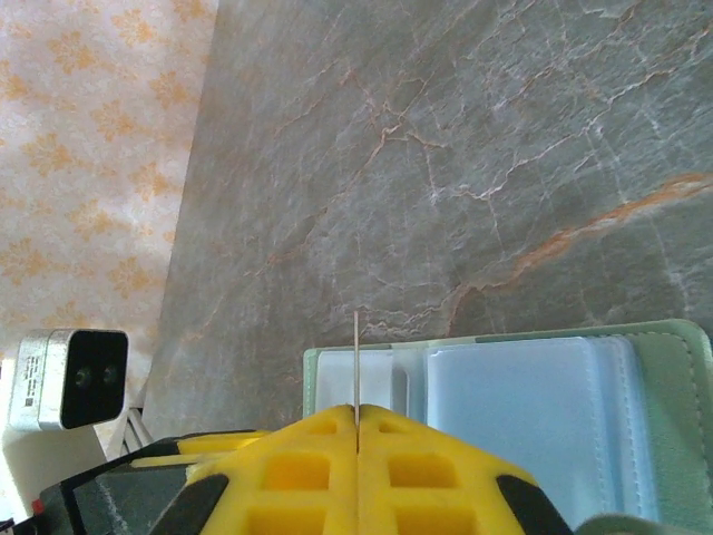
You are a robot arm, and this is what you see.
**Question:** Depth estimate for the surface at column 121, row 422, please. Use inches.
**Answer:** Approximately 24.0 inches.

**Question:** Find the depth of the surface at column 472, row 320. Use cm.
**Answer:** 14.3 centimeters from the camera.

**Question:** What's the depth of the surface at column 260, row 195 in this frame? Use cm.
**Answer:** The depth is 33.0 centimeters.

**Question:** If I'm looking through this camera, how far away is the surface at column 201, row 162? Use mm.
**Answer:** The surface at column 201, row 162 sits about 519 millimeters away.

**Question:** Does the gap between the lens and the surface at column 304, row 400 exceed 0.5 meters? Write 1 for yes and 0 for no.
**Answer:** 0

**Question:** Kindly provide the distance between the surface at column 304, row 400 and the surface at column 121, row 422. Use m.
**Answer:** They're about 0.527 meters apart.

